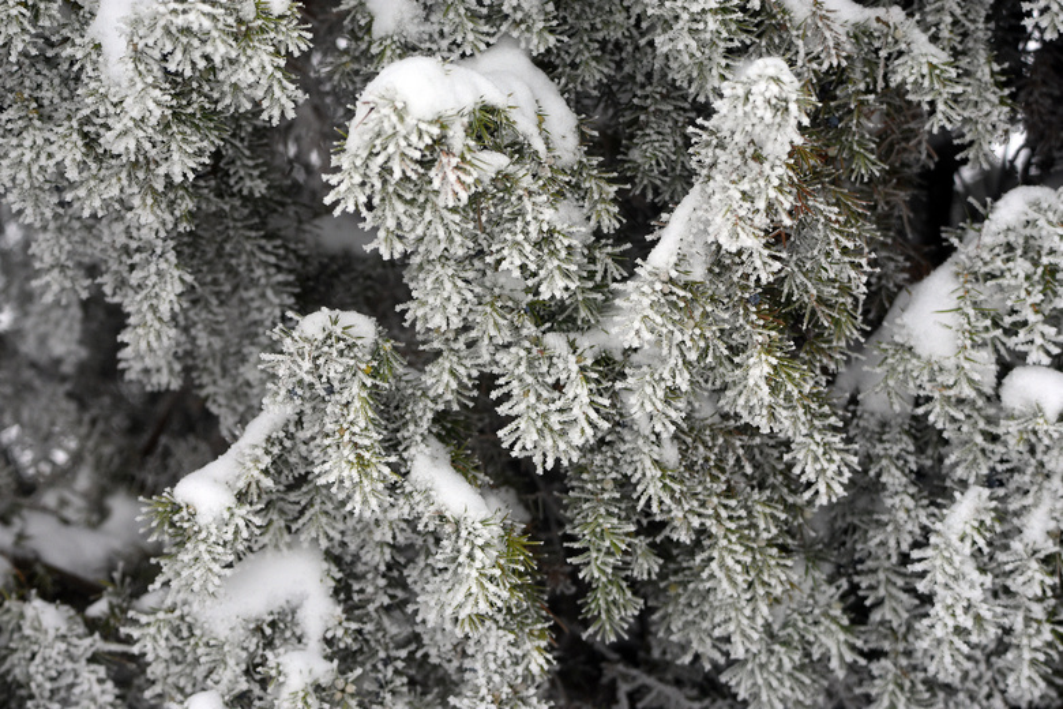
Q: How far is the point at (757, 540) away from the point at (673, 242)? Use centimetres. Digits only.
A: 26.2
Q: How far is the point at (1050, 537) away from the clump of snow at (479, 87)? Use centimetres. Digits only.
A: 57.2
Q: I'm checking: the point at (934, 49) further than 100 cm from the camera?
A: no
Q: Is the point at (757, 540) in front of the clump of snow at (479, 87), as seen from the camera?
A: no
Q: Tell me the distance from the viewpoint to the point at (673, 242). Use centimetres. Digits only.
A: 64.9
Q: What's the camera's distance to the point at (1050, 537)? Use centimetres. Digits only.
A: 73.1
